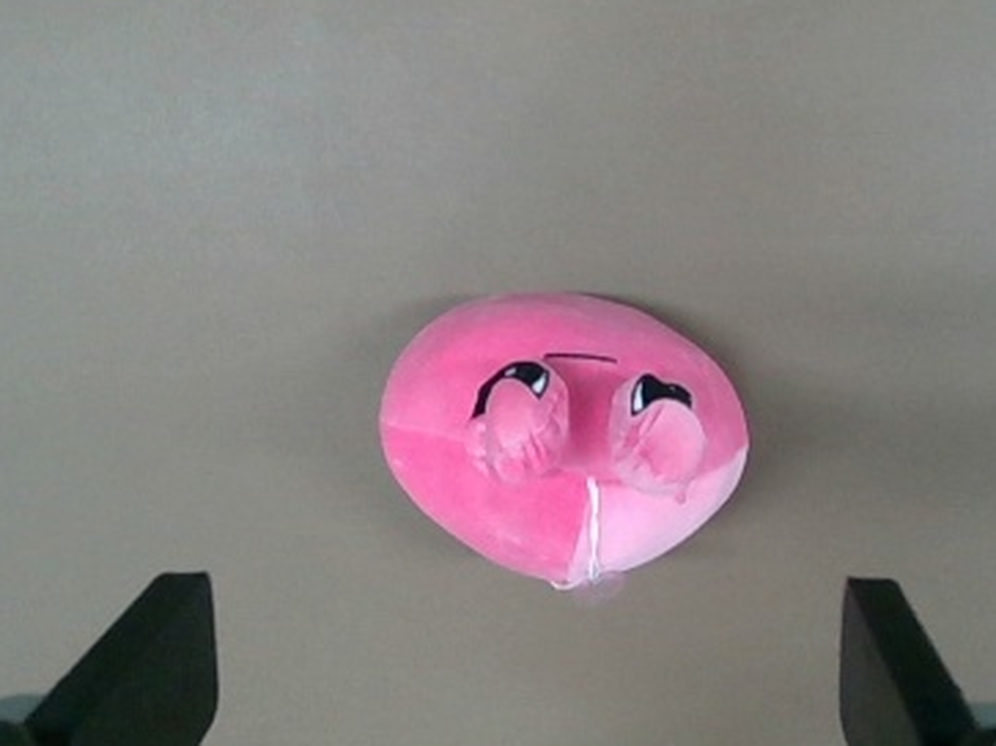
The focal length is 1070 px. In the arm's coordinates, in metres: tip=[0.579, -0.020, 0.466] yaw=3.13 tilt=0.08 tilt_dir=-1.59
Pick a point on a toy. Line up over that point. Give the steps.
Toy: pixel (561, 431)
Where the gripper would land: (575, 367)
Gap right in the image ~ -0.007 m
Gap up in the image ~ -0.027 m
Image right, in the arm's axes = (cos(yaw), sin(yaw)) = (cos(3.13), sin(3.13)) = (-1.000, 0.012)
Image up, in the arm's axes = (-sin(yaw), cos(yaw)) = (-0.012, -1.000)
Move = gap right * image right + gap up * image up = -0.007 * (-1.000, 0.012) + (-0.027) * (-0.012, -1.000) = (0.007, 0.027) m
Goal = tip + move = (0.579, -0.020) + (0.007, 0.027) = (0.586, 0.007) m
Distance to move = sqrt(0.007**2 + 0.027**2) = 0.028 m
Lined up before the move (within 0.02 m)? 0.028 >= 0.02, so no
